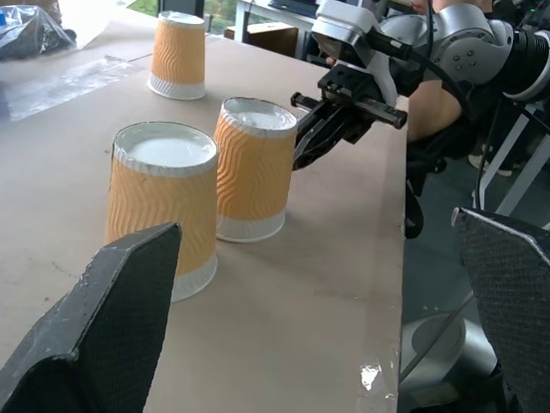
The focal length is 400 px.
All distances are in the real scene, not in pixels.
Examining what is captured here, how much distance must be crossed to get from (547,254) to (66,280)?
0.231 m

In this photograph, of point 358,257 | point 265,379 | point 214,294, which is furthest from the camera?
point 358,257

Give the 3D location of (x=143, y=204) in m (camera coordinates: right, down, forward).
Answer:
(-0.070, -0.001, 0.212)

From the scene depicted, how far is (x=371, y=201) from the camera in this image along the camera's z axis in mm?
371

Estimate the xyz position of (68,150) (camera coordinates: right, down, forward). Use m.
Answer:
(-0.181, -0.049, 0.346)

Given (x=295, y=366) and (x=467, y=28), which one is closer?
(x=295, y=366)

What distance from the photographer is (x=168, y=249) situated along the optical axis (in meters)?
0.094

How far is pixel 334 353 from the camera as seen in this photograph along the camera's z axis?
22.4 cm

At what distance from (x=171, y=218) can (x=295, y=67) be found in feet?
1.809

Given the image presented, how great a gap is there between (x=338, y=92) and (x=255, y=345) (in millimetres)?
210

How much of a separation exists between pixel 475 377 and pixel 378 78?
291 mm

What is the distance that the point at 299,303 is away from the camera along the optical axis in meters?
0.250

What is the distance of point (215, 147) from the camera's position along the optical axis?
22.9cm

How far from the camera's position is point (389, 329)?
0.814 feet

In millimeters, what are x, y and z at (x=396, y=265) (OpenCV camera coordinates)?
(94, 46, 304)

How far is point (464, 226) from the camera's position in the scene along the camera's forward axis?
93 mm

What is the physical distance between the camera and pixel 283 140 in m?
0.276

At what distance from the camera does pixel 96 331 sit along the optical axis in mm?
62

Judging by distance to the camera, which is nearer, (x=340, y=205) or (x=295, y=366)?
(x=295, y=366)

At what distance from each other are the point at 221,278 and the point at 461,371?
26.5 centimetres

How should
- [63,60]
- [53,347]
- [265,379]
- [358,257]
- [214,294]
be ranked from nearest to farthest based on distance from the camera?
[53,347] < [265,379] < [214,294] < [358,257] < [63,60]

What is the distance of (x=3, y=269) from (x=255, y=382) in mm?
156

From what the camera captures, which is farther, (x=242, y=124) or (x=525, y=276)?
(x=242, y=124)
